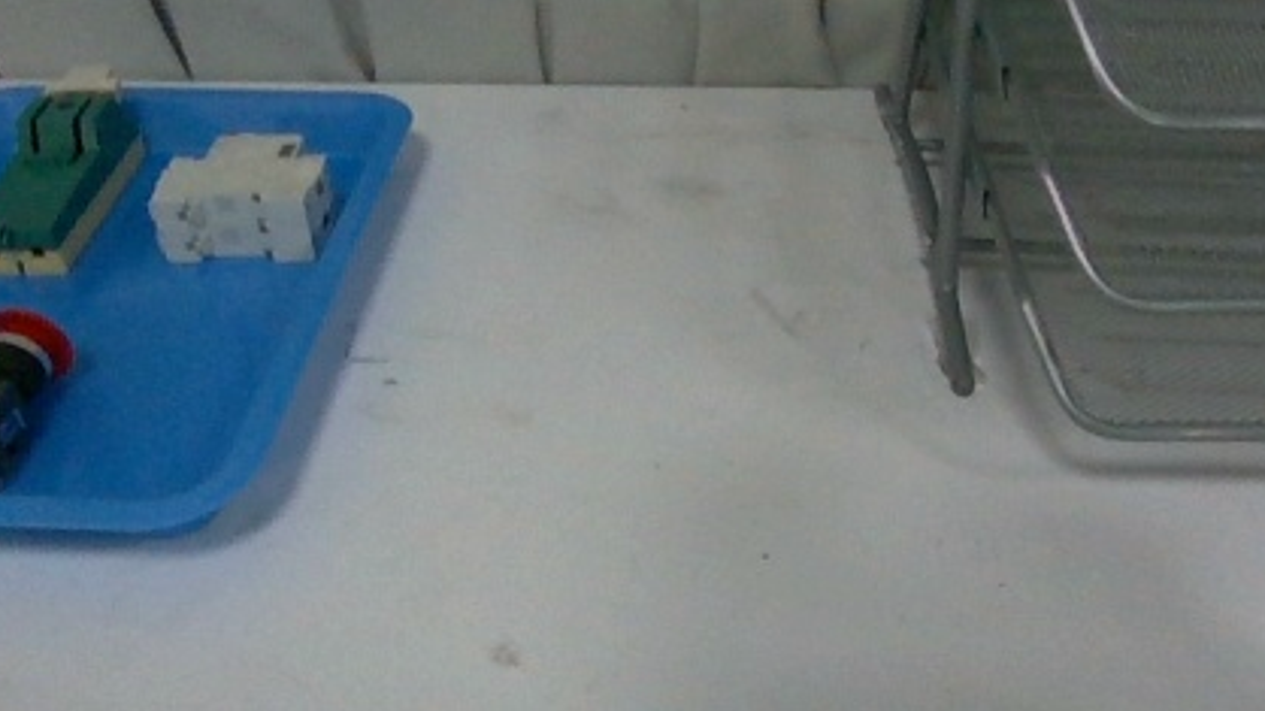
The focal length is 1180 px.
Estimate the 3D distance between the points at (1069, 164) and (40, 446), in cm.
40.4
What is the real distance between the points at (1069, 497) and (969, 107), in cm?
17.1
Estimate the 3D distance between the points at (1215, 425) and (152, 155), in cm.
54.1
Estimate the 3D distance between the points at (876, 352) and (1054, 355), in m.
0.103
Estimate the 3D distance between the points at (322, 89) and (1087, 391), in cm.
50.7
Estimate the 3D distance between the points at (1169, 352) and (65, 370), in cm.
44.5
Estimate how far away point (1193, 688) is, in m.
0.409
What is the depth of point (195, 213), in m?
0.572
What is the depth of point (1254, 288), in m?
0.405
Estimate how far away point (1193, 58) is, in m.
0.405
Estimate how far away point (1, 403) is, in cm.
45.2
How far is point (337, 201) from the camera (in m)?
0.589
